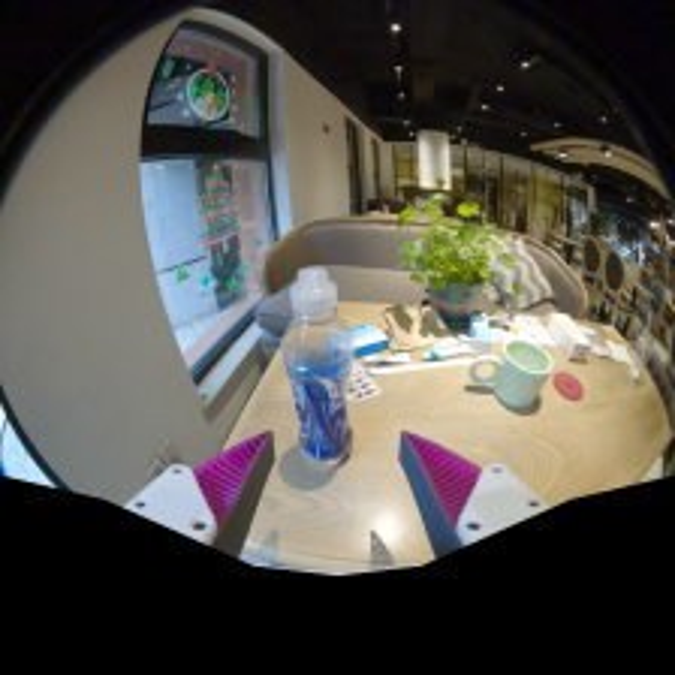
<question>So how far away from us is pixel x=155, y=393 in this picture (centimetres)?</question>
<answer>65.9 centimetres</answer>
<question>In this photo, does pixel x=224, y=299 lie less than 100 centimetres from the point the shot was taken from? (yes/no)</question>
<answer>no</answer>
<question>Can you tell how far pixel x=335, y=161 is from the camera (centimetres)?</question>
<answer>258.8 centimetres</answer>
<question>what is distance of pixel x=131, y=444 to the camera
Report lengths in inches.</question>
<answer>20.7 inches</answer>
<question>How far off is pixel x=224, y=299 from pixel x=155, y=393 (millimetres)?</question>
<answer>749 millimetres</answer>
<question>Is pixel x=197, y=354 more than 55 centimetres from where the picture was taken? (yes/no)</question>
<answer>yes</answer>
